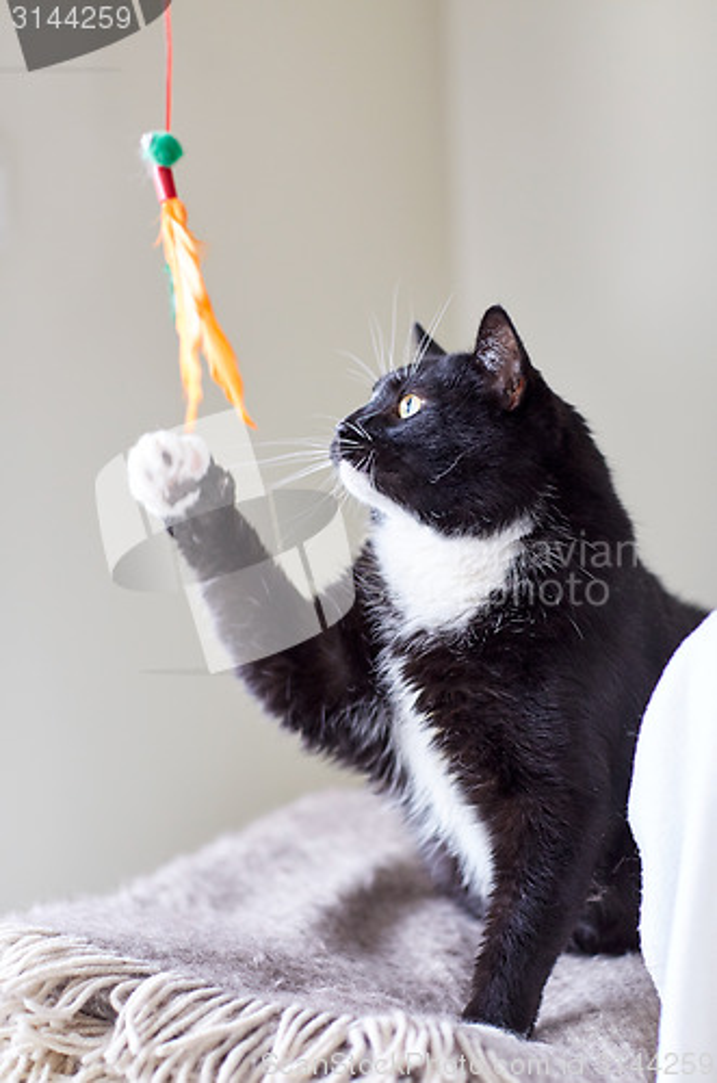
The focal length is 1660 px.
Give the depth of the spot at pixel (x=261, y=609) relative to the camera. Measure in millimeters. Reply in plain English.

The spot at pixel (x=261, y=609) sits 969 millimetres from the camera.

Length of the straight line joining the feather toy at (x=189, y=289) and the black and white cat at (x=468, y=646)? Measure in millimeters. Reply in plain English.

Going straight from the feather toy at (x=189, y=289) to the black and white cat at (x=468, y=646) covers 252 millimetres.

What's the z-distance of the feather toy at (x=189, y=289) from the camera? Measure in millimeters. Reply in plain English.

Looking through the camera, the feather toy at (x=189, y=289) is about 915 millimetres away.

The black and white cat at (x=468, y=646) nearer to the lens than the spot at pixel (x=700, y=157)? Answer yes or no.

Yes.

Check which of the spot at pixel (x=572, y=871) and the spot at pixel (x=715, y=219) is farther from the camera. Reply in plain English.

Of the spot at pixel (x=572, y=871) and the spot at pixel (x=715, y=219), the more remote from the camera is the spot at pixel (x=715, y=219).

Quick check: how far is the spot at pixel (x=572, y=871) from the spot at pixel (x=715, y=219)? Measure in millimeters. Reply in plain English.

The spot at pixel (x=715, y=219) lies at a distance from the spot at pixel (x=572, y=871) of about 529 millimetres.

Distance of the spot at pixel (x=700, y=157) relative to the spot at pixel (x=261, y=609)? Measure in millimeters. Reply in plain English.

The distance of the spot at pixel (x=261, y=609) from the spot at pixel (x=700, y=157) is about 492 millimetres.

